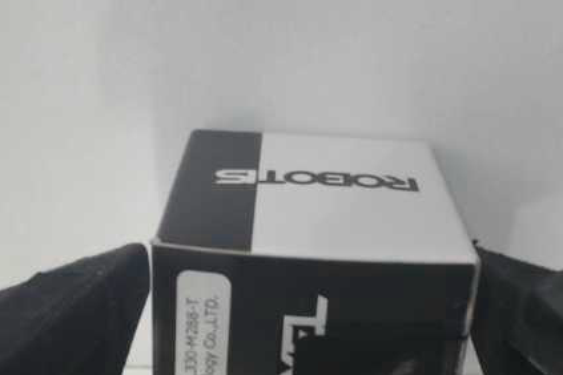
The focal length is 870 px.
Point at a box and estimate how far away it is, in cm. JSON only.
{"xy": [316, 259], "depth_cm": 12.3}
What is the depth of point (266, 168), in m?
0.15
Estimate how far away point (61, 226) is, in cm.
17.9
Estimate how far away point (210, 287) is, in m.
0.12
